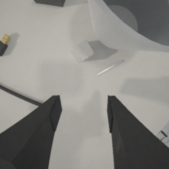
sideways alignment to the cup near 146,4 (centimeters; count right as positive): 6.9
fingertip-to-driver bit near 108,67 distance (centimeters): 6.1
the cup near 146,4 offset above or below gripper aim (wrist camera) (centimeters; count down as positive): -9.4
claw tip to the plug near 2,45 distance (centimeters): 13.0
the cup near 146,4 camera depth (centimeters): 12.3
